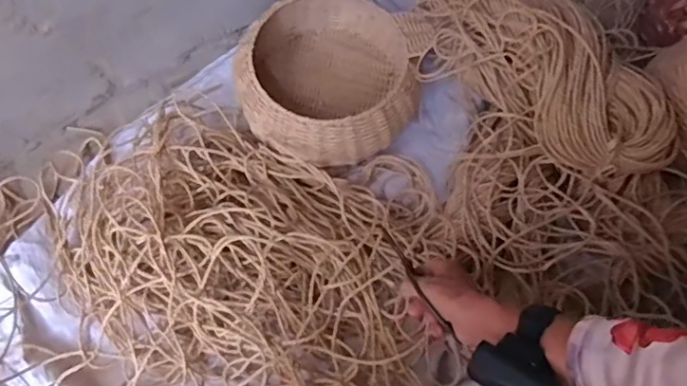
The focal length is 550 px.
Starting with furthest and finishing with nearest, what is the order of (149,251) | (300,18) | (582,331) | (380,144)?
(300,18) → (380,144) → (149,251) → (582,331)

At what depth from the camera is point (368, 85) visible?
1.02m

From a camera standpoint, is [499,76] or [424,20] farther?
[424,20]

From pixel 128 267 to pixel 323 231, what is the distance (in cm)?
29.1

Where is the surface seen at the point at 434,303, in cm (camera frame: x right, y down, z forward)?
(9.3, 11.4, 57.1)

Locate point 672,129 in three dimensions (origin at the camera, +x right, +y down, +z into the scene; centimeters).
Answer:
(44.0, -8.6, 75.9)

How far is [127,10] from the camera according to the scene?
85.5cm

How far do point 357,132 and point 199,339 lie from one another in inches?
15.35

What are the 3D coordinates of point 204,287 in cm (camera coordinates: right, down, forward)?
(-20.0, 13.6, 77.1)

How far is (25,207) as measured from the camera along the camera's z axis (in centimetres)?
90.2

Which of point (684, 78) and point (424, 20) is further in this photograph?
point (424, 20)

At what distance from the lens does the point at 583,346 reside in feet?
1.43

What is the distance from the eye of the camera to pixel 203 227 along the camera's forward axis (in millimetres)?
794

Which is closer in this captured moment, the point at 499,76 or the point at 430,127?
the point at 499,76

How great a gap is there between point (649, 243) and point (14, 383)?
95.2cm

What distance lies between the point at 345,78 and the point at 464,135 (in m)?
0.25

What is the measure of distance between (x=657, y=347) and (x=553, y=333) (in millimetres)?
91

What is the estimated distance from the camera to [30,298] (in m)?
0.81

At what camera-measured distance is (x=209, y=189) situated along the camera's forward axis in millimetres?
839

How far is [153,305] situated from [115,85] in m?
0.41

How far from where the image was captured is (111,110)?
98.1cm

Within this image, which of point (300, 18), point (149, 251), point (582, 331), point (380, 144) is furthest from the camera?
point (300, 18)

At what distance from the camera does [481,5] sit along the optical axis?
2.628 feet
